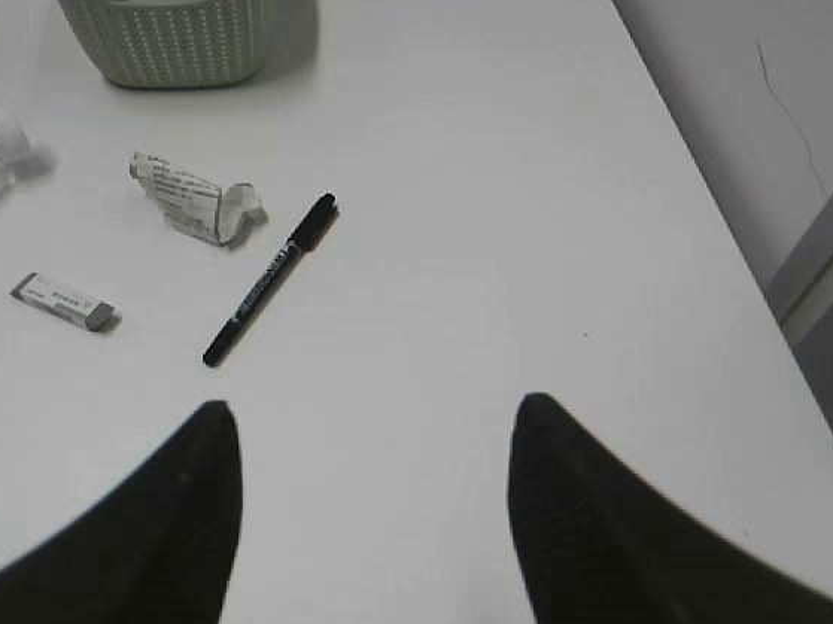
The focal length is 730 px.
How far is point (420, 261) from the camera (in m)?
0.439
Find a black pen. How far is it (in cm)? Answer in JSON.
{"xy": [303, 240], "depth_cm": 43.7}
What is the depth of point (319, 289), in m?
0.424
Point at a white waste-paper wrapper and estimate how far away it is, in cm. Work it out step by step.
Pixel: (207, 212)
Edge pixels: (143, 187), (257, 222)
Apparent span = √((257 − 143)² + (222 − 187)²) = 119 px
Real span ≈ 7.0 cm
Depth = focal length × real span ÷ apparent span = 730 × 7.0 ÷ 119 = 42.9 cm
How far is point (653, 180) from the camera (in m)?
0.487
